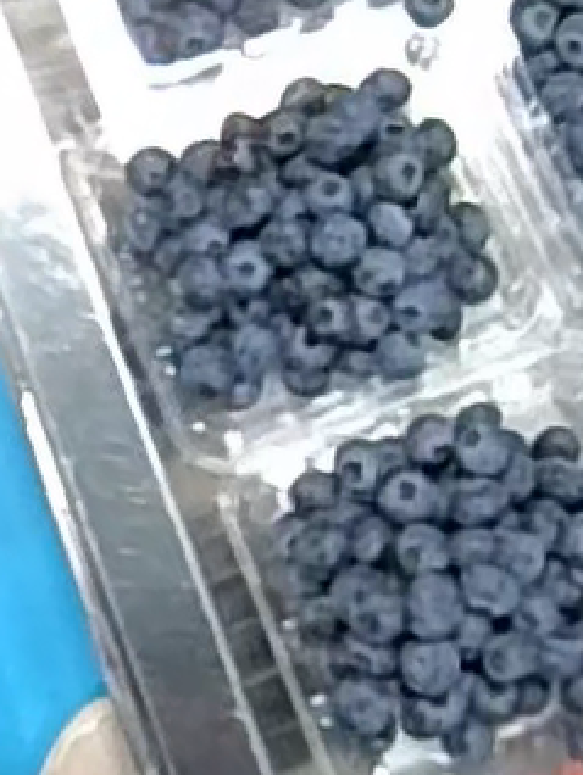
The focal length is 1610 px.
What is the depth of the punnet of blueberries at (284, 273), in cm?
49.1
